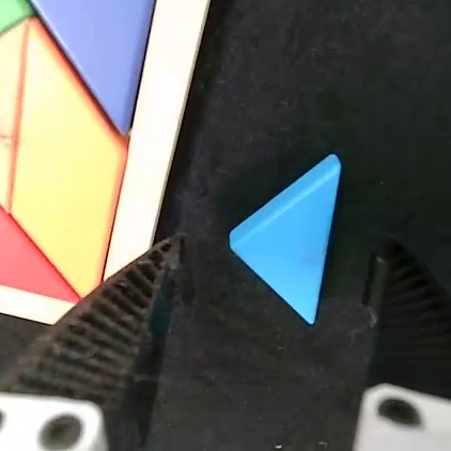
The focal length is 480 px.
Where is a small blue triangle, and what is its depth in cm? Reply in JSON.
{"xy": [281, 242], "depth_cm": 12.6}
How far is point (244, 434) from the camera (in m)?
0.17
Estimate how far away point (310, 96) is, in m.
0.12
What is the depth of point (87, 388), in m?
0.08
